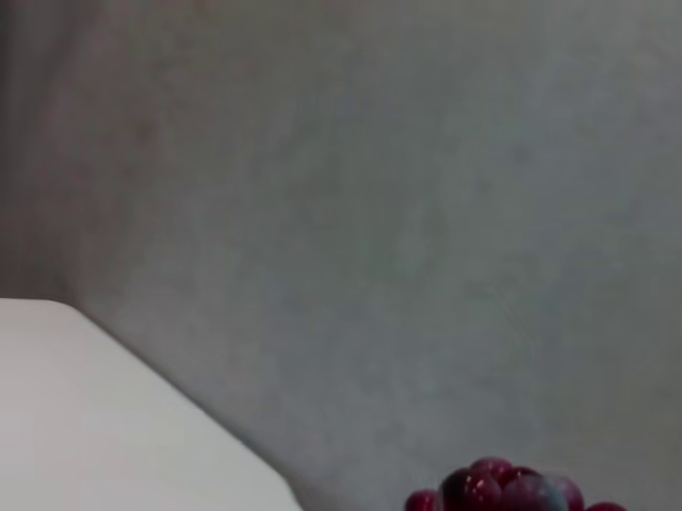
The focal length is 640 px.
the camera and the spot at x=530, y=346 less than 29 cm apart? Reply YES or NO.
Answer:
NO
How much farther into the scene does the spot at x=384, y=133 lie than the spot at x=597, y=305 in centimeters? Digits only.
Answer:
12.3
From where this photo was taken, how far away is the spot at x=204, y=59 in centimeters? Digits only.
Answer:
78.8
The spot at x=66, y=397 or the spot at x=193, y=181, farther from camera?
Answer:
spot at x=193, y=181
